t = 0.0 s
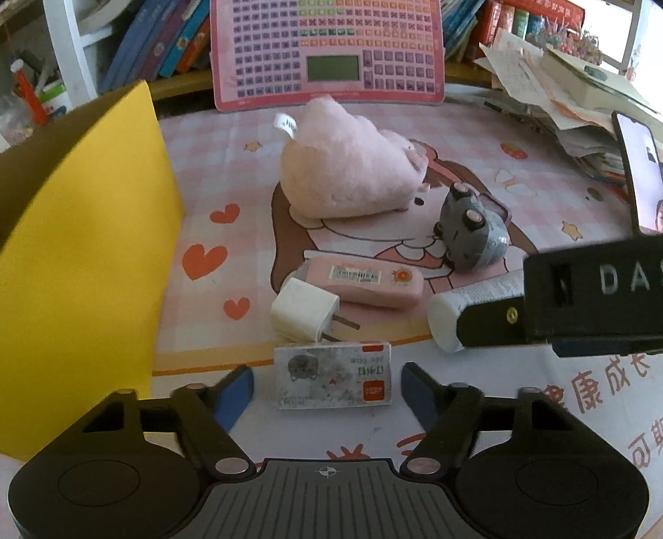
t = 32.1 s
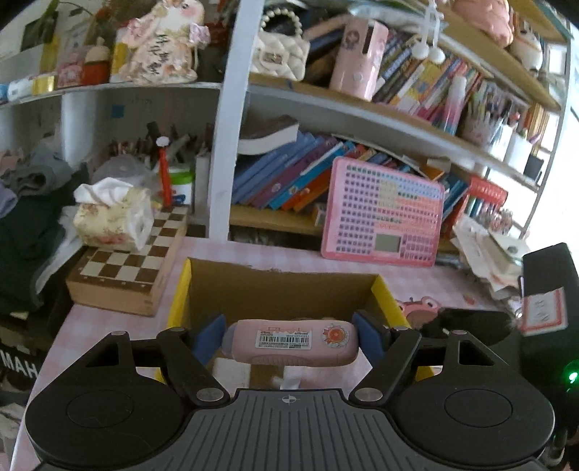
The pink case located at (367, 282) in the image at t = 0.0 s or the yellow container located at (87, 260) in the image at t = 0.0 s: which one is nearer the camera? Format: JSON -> {"value": "yellow container"}
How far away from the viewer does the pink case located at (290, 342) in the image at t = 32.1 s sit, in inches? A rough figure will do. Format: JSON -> {"value_in": 5}
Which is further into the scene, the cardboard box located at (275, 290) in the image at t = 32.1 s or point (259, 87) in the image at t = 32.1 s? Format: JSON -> {"value": "point (259, 87) in the image at t = 32.1 s"}
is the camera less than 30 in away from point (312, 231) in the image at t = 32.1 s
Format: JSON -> {"value": true}
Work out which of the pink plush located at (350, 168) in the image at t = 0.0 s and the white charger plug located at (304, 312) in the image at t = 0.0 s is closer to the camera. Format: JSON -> {"value": "white charger plug"}
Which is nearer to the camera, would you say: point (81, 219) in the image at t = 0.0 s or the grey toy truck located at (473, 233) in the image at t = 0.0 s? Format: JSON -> {"value": "point (81, 219) in the image at t = 0.0 s"}
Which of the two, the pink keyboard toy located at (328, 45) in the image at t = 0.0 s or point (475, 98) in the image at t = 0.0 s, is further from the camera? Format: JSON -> {"value": "point (475, 98) in the image at t = 0.0 s"}
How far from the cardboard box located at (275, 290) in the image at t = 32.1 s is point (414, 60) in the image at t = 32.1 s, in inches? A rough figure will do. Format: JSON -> {"value_in": 23}
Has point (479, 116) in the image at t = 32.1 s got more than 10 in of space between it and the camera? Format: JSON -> {"value": true}
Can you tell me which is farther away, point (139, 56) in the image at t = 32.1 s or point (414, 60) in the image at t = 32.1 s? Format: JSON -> {"value": "point (414, 60) in the image at t = 32.1 s"}
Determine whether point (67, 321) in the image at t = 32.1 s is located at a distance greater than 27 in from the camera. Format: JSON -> {"value": false}
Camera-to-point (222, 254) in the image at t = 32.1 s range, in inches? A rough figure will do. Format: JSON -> {"value_in": 20}
